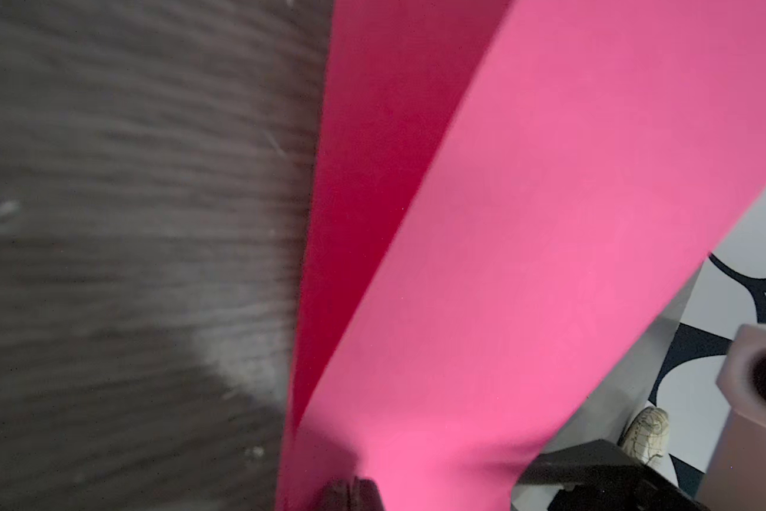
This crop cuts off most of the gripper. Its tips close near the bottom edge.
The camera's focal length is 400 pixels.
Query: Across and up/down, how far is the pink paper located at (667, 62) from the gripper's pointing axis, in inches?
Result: To line the gripper up with the pink paper located at (667, 62) in its own frame, it should move 2.0 inches to the right and 3.5 inches up.
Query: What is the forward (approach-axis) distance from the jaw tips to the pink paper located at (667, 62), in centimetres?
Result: The pink paper located at (667, 62) is 0.6 centimetres ahead.
